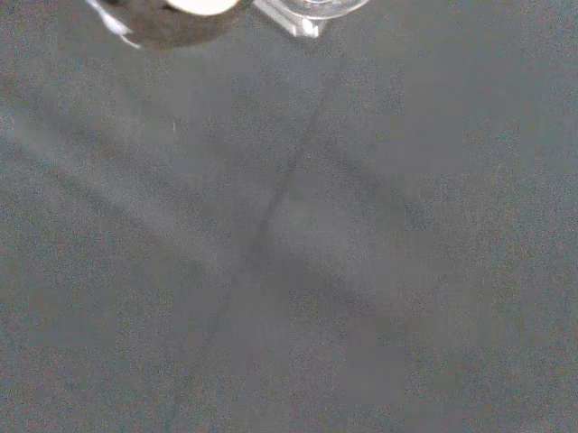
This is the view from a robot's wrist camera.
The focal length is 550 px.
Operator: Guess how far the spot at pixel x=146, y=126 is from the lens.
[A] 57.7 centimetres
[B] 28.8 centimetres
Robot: [B] 28.8 centimetres
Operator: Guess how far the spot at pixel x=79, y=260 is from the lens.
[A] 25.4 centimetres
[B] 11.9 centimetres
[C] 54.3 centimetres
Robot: [A] 25.4 centimetres
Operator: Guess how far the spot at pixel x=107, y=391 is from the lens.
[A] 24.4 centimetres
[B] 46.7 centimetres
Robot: [A] 24.4 centimetres
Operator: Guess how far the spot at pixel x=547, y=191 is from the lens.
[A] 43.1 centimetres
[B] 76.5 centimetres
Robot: [A] 43.1 centimetres
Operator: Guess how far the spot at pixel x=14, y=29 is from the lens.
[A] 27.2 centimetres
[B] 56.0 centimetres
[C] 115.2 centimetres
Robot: [A] 27.2 centimetres
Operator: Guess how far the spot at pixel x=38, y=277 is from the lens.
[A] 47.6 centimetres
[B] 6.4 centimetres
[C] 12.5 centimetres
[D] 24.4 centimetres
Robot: [D] 24.4 centimetres
